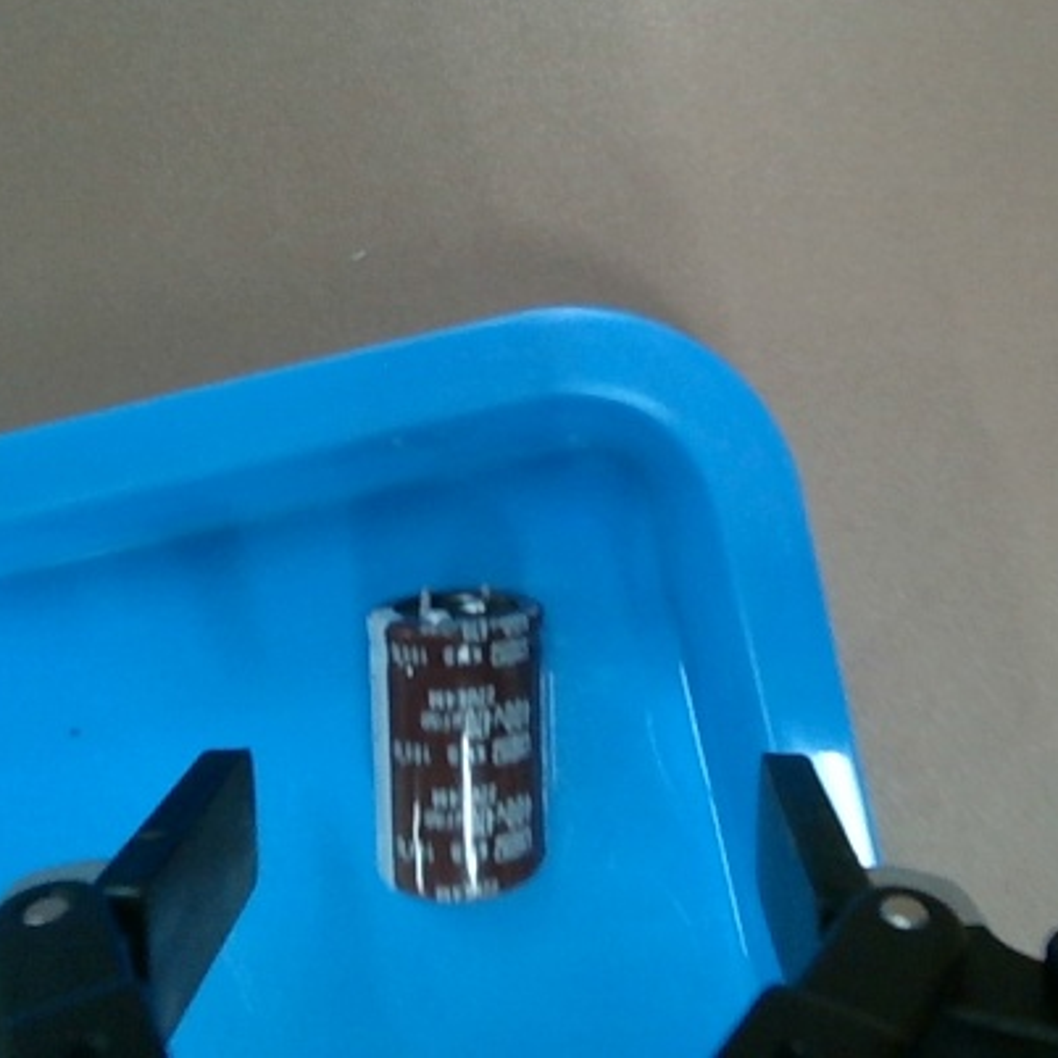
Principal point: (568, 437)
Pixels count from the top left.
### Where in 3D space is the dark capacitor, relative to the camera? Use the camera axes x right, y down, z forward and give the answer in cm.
(-1.8, 5.2, 17.3)

